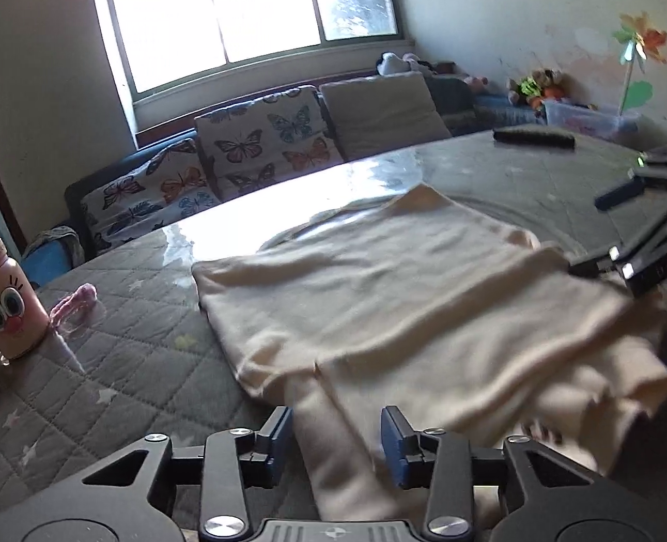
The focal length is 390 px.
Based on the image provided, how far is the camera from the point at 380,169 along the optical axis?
0.582 m

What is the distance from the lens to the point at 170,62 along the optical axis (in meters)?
2.186

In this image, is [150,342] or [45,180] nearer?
[150,342]

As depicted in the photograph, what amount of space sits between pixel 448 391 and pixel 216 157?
5.595 ft

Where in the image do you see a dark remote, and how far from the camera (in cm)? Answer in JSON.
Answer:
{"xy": [533, 139], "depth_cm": 62.9}

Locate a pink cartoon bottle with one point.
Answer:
(1, 296)

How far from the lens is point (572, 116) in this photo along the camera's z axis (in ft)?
4.539

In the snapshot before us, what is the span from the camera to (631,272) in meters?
0.185

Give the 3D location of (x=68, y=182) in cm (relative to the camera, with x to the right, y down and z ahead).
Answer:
(-133.4, -49.8, 159.5)

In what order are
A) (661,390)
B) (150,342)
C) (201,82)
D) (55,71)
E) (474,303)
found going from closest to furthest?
(661,390)
(474,303)
(150,342)
(55,71)
(201,82)

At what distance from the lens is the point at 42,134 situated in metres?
1.441

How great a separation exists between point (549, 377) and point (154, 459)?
0.590ft

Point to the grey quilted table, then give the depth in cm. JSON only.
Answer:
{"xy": [138, 369], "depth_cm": 26.8}

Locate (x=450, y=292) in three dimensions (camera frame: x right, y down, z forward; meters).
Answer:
(0.080, 0.013, 0.258)

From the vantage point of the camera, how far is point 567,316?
0.664 feet

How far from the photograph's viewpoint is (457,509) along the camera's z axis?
0.197ft

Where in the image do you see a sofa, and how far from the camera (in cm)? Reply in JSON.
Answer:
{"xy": [262, 141], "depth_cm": 169.6}

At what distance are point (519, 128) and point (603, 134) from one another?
977mm

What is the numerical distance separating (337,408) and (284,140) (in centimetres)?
170.7

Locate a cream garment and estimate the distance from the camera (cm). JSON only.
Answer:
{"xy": [386, 302], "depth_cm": 28.2}

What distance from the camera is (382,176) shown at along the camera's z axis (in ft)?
1.804

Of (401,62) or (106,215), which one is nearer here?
(106,215)
